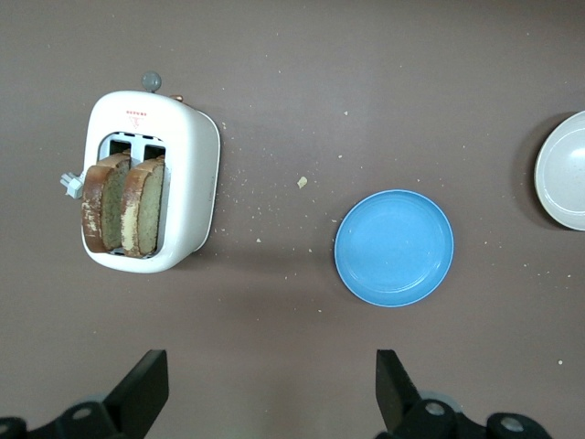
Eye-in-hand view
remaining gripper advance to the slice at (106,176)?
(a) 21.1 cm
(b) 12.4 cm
a
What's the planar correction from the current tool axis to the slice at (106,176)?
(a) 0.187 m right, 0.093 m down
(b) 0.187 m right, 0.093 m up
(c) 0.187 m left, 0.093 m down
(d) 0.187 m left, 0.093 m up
d
